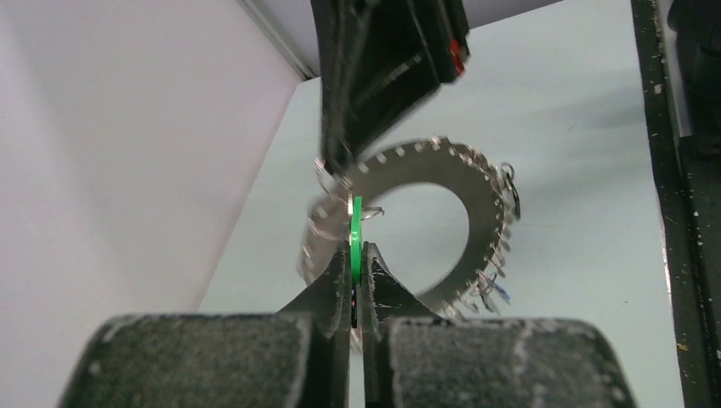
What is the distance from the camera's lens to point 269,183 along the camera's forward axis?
2.563 feet

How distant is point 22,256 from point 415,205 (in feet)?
1.800

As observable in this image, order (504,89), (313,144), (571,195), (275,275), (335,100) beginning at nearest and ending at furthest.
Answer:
1. (335,100)
2. (571,195)
3. (504,89)
4. (275,275)
5. (313,144)

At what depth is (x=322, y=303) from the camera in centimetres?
8.5

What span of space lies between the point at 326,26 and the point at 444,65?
0.220 ft

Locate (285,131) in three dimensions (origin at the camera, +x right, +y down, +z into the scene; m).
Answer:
(-0.182, -0.171, 0.857)

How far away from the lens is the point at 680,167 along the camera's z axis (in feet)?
1.307

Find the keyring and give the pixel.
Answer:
(486,223)

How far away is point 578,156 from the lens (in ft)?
1.521

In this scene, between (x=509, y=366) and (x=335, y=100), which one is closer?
(x=509, y=366)

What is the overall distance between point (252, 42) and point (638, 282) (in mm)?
848

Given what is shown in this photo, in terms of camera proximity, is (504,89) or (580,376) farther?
(504,89)

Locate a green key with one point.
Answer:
[356, 225]

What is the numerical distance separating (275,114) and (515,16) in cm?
55.4

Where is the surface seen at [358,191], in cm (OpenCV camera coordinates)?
(-0.3, -0.7, 21.2)

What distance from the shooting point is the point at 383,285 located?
0.320ft

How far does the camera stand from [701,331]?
32.3 cm

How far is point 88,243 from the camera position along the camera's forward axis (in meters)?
0.554

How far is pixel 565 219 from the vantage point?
432mm
